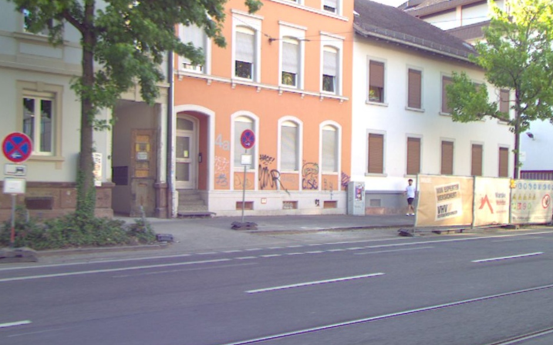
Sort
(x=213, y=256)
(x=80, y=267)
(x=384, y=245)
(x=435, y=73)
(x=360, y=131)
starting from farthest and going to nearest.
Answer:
(x=435, y=73)
(x=360, y=131)
(x=384, y=245)
(x=213, y=256)
(x=80, y=267)

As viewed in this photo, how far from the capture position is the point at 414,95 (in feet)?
95.5

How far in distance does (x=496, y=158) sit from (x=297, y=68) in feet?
52.8

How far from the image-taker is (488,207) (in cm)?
2208

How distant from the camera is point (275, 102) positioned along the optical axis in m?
23.1

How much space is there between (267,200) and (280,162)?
5.66 feet

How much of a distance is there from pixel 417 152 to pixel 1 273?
23.2 metres

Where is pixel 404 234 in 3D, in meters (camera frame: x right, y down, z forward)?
(3.86, 1.82, 17.64)

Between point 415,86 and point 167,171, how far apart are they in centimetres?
1470

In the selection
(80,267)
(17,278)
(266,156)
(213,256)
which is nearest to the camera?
(17,278)

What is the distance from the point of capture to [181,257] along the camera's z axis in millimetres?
11464

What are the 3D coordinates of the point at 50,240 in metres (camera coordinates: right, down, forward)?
(-4.88, 1.41, 12.28)

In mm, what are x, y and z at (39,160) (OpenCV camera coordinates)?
(-7152, -347, 17195)

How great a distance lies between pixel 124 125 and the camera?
71.8 feet

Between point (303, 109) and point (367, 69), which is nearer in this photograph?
point (303, 109)

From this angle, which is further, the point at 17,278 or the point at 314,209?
the point at 314,209

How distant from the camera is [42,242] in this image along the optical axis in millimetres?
12137

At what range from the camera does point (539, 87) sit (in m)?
23.8

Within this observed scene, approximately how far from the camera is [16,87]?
16.7 meters

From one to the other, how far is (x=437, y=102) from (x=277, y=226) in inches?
606

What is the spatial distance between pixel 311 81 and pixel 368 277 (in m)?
16.1

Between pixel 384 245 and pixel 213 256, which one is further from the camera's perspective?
pixel 384 245

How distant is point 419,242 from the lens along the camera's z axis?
1510 cm
